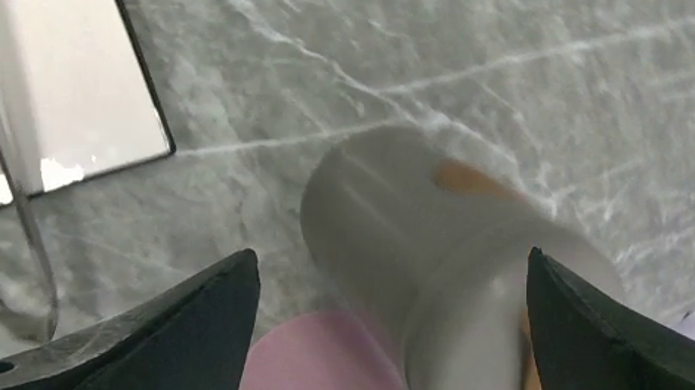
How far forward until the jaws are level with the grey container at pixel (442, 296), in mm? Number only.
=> 38
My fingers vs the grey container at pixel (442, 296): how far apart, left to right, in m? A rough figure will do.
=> 0.02 to the right
